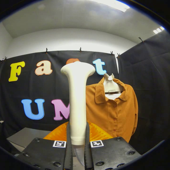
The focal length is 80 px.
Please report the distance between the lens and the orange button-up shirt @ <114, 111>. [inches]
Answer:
16.4
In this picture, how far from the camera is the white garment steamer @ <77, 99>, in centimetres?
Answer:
13.0
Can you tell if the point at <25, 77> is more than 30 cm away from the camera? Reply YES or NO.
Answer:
YES
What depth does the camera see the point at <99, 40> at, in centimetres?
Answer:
137.3
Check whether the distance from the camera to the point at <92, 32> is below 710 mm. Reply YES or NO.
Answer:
NO
